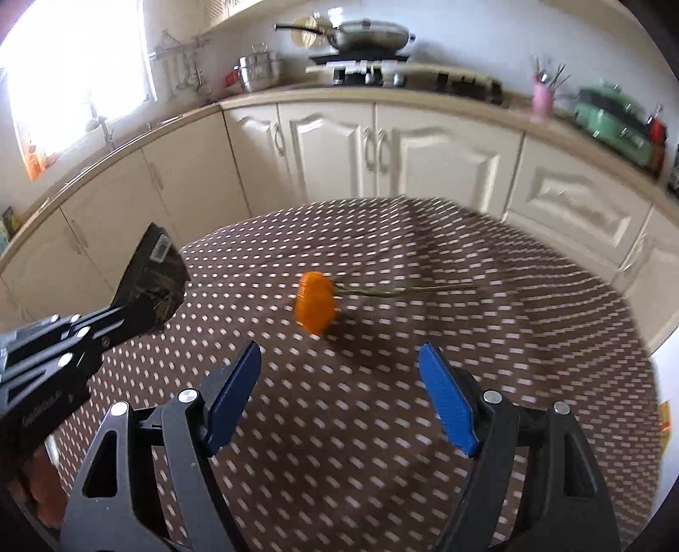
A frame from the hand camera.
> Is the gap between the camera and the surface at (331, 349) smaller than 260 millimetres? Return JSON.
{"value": true}
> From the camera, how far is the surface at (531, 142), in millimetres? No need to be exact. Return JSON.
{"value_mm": 420}
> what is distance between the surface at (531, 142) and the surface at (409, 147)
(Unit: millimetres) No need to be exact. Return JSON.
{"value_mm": 340}
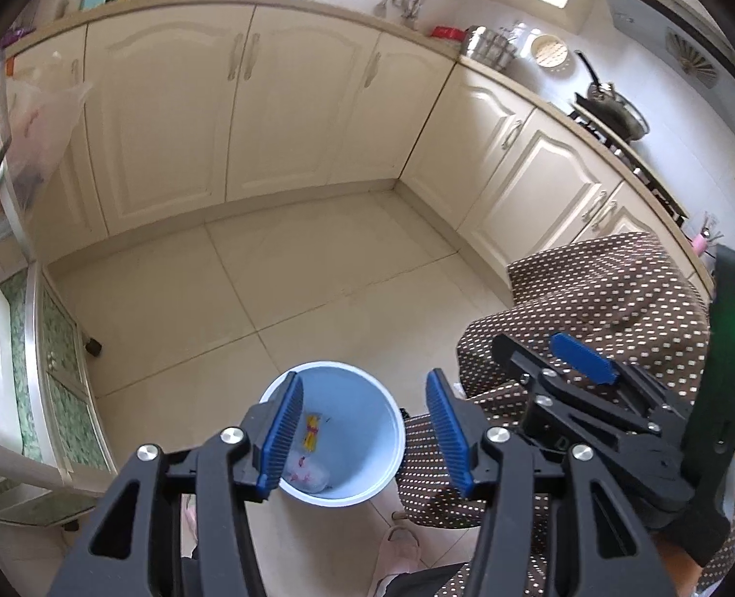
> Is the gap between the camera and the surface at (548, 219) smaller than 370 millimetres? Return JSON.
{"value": false}
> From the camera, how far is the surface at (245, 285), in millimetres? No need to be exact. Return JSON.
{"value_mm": 839}
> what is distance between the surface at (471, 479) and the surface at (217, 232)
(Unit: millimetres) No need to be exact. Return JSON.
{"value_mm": 1047}
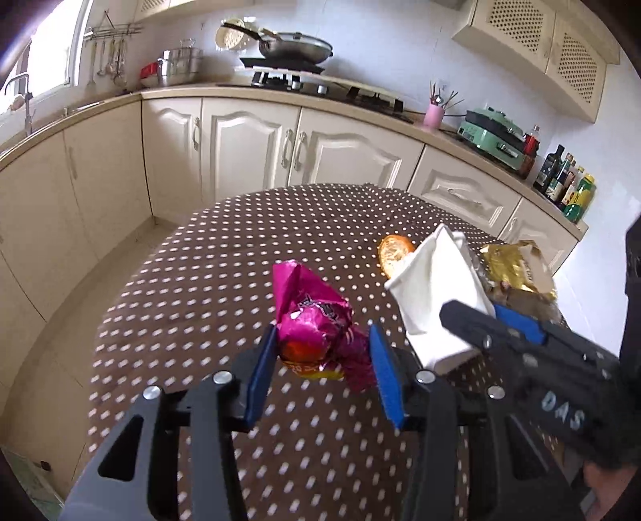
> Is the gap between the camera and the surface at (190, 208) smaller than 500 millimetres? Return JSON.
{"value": false}
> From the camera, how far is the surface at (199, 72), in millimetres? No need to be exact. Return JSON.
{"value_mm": 974}
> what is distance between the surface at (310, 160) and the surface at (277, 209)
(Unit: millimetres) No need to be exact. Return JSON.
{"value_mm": 595}
